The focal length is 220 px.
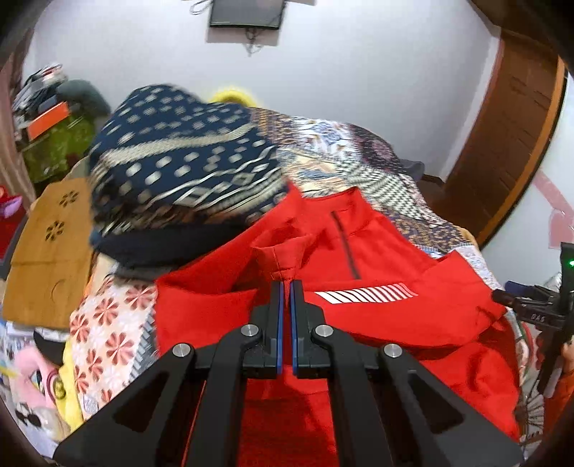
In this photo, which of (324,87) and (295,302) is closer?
(295,302)

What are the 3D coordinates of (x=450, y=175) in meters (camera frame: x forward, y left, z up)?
(1.736, -1.661, 0.574)

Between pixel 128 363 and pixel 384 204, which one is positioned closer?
pixel 128 363

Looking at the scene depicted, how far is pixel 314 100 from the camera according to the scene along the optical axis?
1224 millimetres

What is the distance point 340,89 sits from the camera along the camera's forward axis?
1.18 meters

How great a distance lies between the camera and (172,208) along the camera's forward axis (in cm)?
15.4

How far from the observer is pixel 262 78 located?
3.504ft

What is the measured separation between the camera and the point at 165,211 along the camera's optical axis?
155 mm

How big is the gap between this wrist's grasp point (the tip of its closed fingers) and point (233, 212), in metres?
0.09

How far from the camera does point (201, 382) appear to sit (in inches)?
2.40

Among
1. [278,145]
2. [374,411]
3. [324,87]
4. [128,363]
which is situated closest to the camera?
[374,411]

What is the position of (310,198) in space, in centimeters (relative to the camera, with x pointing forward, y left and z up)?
(37.8, -4.0, 5.9)

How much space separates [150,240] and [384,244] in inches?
13.73

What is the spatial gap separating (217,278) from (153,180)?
112mm

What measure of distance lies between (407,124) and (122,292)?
6.330 feet

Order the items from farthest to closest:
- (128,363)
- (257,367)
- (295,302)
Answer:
1. (128,363)
2. (295,302)
3. (257,367)

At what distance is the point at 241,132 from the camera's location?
239 millimetres

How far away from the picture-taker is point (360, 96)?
1225 mm

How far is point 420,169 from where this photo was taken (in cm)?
142.0

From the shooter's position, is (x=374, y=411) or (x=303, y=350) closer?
(x=374, y=411)

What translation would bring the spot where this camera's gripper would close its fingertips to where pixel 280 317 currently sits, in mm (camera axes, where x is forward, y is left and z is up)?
(-43, 3, -1)

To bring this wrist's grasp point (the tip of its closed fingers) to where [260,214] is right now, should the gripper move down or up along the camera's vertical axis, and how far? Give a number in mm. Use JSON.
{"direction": "up", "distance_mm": 50}

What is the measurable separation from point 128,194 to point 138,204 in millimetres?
12

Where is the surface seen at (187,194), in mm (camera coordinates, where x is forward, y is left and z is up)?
(157, 77, 29)

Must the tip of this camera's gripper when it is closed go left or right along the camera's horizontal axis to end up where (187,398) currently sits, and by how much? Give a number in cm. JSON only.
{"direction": "left", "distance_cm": 3.1}

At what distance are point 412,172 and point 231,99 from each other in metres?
1.34

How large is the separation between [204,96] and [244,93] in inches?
9.60
